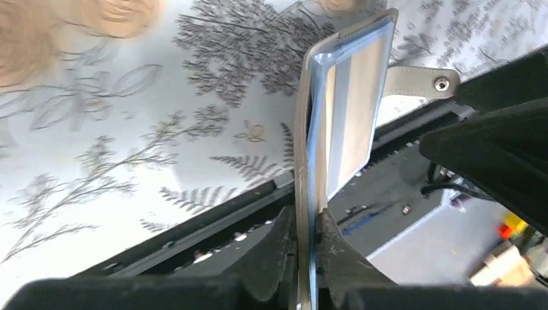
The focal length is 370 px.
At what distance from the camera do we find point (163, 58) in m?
0.16

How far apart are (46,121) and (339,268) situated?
4.83 inches

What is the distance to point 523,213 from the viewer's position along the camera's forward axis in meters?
0.16

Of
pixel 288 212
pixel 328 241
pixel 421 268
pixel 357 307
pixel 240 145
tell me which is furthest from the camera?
pixel 421 268

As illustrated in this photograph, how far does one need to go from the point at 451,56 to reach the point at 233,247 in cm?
21.0

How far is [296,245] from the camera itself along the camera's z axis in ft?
0.34

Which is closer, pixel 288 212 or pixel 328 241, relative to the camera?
pixel 328 241

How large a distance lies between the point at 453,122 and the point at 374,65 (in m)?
0.17

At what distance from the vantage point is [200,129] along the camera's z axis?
0.18 meters

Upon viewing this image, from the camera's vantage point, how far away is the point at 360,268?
3.24 inches

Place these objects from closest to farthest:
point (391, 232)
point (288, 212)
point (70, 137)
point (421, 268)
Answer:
1. point (288, 212)
2. point (70, 137)
3. point (391, 232)
4. point (421, 268)

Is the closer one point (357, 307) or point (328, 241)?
point (357, 307)

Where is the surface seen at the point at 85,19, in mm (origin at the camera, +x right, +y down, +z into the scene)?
(-64, -46, 135)

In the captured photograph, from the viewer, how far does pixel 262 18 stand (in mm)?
171

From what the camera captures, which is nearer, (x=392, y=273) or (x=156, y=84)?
(x=156, y=84)

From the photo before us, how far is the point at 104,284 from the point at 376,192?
0.29 meters

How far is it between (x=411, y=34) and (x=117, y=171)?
0.617 feet

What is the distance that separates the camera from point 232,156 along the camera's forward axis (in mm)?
202

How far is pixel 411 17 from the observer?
0.22 metres

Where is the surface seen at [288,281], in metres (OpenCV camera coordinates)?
(0.003, 0.025, 0.073)

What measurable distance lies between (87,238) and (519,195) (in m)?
0.20

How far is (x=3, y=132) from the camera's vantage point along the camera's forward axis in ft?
0.46

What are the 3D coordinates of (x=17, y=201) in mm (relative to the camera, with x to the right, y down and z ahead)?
(-99, 18, 154)
